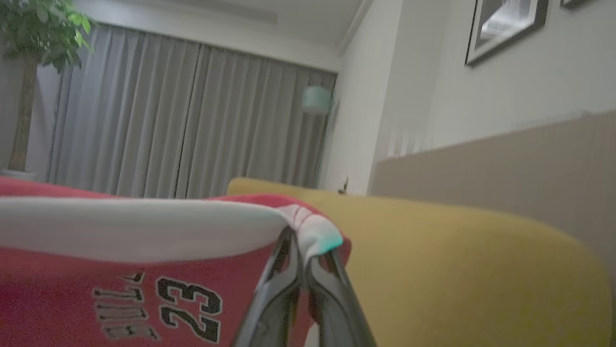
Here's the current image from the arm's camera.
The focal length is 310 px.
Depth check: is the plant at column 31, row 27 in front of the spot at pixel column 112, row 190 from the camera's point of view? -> yes
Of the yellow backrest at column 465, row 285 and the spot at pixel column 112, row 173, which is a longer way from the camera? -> spot at pixel column 112, row 173
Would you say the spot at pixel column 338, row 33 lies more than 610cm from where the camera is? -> no
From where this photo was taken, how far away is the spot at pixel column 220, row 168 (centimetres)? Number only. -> 356.6
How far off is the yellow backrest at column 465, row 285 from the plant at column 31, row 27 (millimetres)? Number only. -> 3596
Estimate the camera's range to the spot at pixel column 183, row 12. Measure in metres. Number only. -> 3.501
